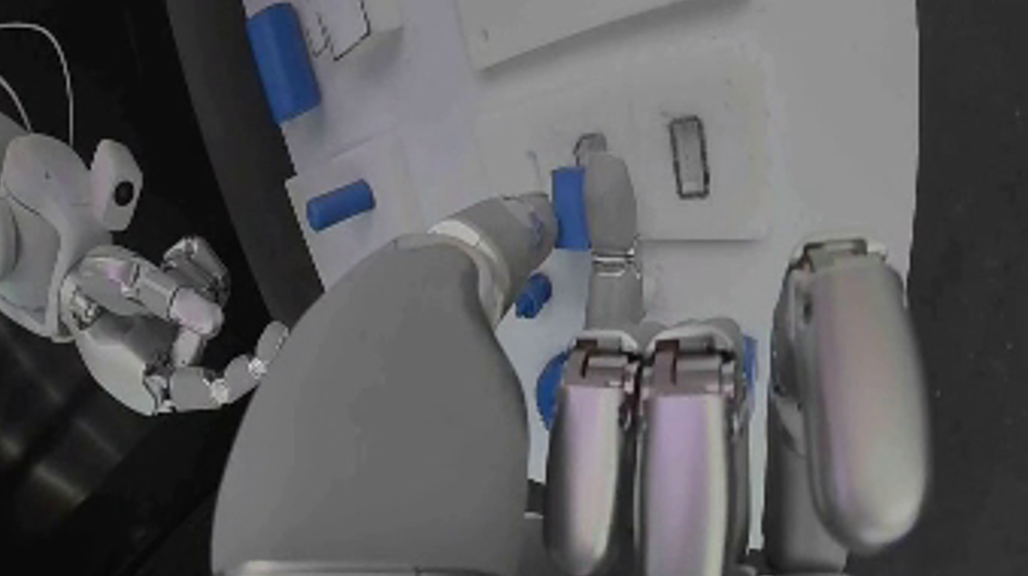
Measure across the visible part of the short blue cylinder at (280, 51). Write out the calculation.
Physical span ≈ 6.0 cm
Edges: (267, 7), (299, 115)
Span in the image = √((299 - 267)² + (115 - 7)²) = 113 px
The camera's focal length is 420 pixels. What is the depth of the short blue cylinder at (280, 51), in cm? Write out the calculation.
Depth = focal length × physical span / span in the image = 420 × 6.0 / 113 = 22.3 cm
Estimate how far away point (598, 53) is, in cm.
14.2
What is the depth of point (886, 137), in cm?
9.9
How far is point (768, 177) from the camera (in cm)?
12.4
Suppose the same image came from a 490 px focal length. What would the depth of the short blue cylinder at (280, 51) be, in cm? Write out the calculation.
Depth = focal length × physical span / span in the image = 490 × 6.0 / 113 = 26.0 cm
